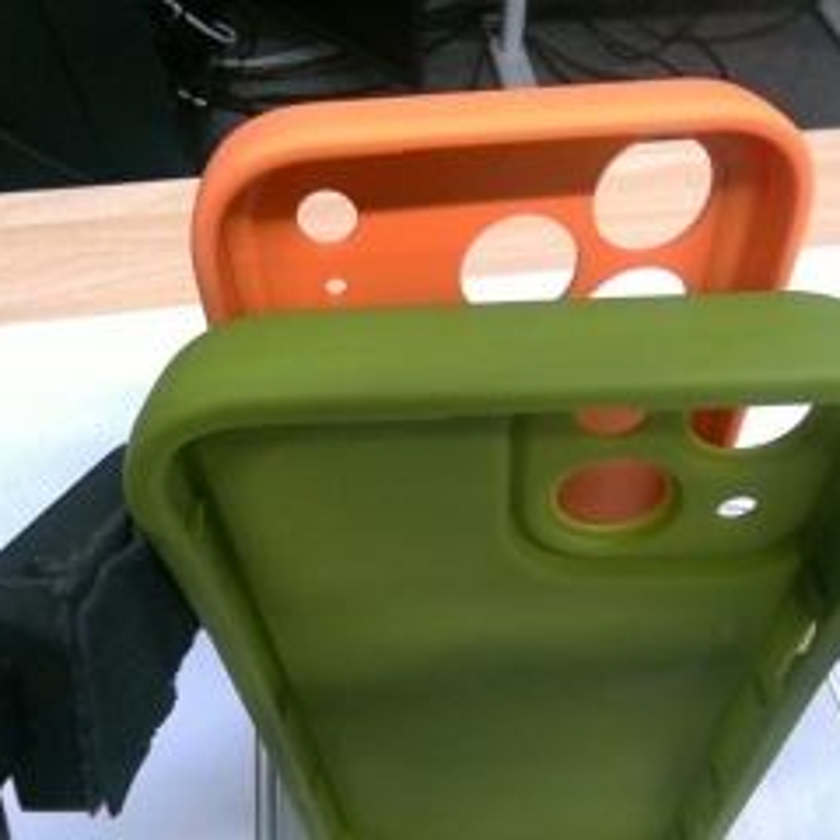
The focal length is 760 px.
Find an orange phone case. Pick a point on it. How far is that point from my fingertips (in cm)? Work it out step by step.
Where the fingertips would meet: pixel (509, 471), depth ≈ 11.4 cm
Orange phone case: pixel (474, 211), depth ≈ 9.9 cm
Ahead = object depth - fingertip depth = 9.9 - 11.4 = -1.5 cm
Right of the fingertips ≈ -0.6 cm
Down from the fingertips ≈ -3.5 cm
Distance = √(ahead² + right² + down²) = √((-1.5)² + (-0.6)² + (-3.5)²) = 3.9 cm
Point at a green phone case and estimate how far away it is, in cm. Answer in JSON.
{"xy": [474, 614], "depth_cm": 8.8}
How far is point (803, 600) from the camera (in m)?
0.085
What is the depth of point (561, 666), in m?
0.096
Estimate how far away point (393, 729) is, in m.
0.108
